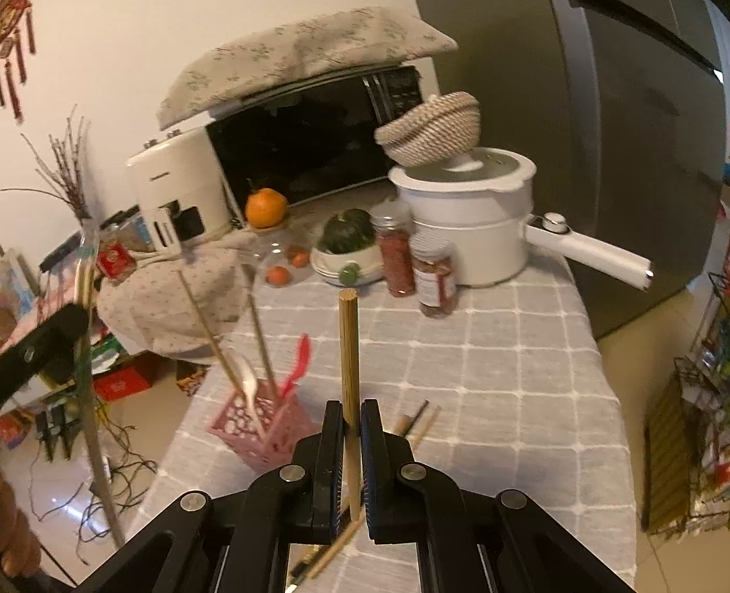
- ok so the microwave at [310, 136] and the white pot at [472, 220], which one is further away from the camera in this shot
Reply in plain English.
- The microwave.
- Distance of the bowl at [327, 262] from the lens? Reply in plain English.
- Depth: 55.6 cm.
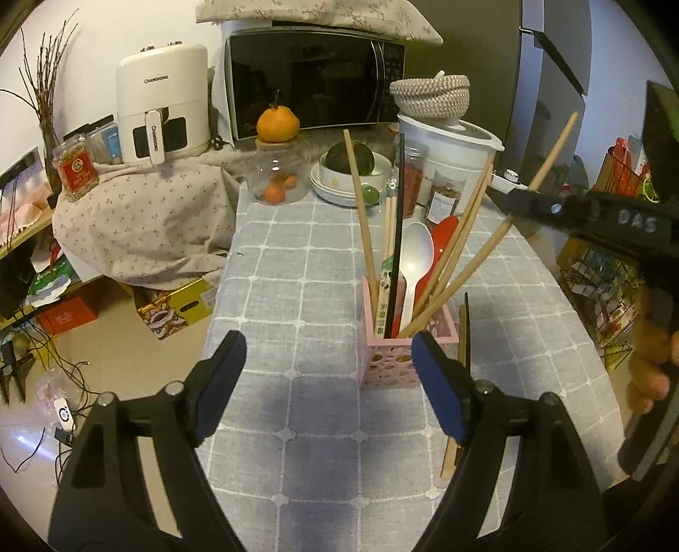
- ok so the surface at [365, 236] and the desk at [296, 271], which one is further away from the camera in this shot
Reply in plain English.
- The desk at [296, 271].
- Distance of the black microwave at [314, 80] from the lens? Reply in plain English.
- Depth: 46.9 cm.
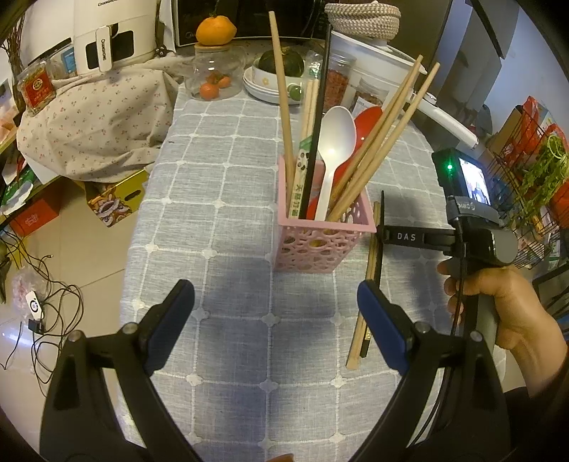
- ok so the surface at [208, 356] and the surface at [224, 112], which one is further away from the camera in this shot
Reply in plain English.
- The surface at [224, 112].
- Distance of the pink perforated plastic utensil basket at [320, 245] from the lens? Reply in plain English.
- Depth: 18.1 cm.
